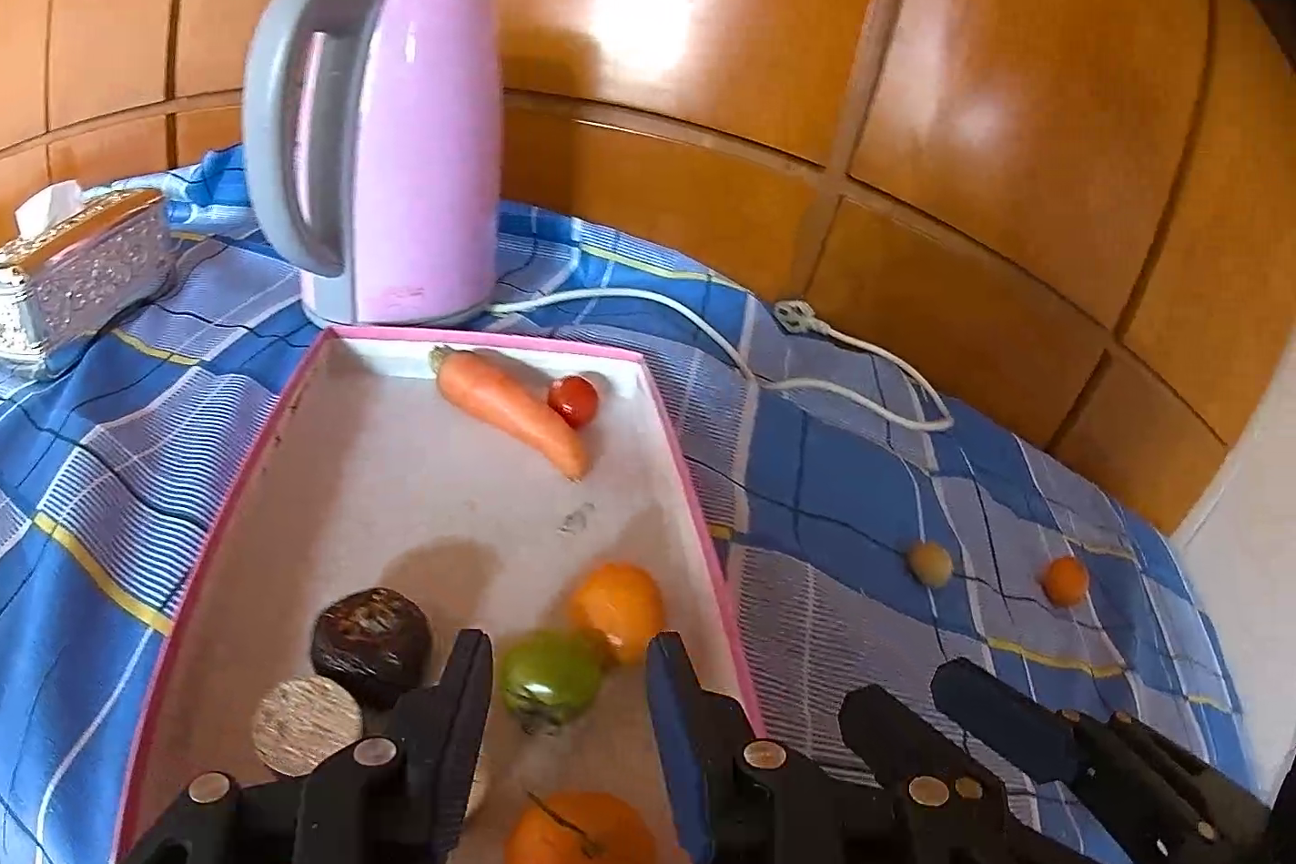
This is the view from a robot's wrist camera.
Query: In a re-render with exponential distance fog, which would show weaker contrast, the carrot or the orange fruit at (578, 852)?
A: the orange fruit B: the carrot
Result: B
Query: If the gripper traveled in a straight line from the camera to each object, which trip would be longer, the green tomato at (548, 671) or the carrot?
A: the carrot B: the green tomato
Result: A
